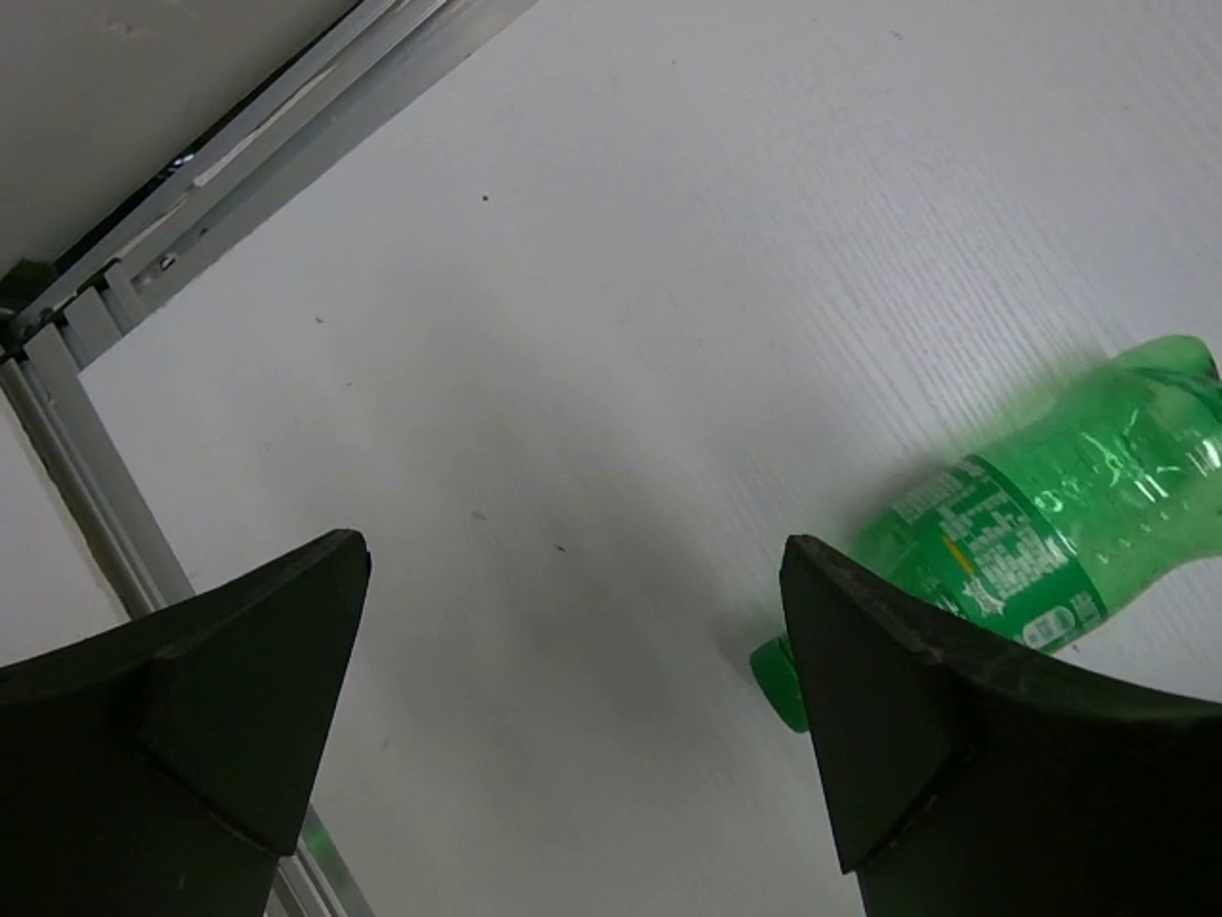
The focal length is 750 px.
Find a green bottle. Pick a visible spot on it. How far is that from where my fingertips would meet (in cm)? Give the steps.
Where the fingertips would meet: pixel (569, 550), depth ≈ 14.9 cm
Green bottle: pixel (1033, 539), depth ≈ 20.2 cm
Ahead = object depth − fingertip depth = 20.2 − 14.9 = 5.3 cm
Right of the fingertips ≈ 12.4 cm
Down from the fingertips ≈ 0.3 cm
Straight-line distance = √(ahead² + right² + down²) = √(5.3² + 12.4² + 0.3²) = 13.5 cm
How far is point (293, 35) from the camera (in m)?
0.349
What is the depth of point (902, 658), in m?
0.088
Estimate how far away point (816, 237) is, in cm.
26.4
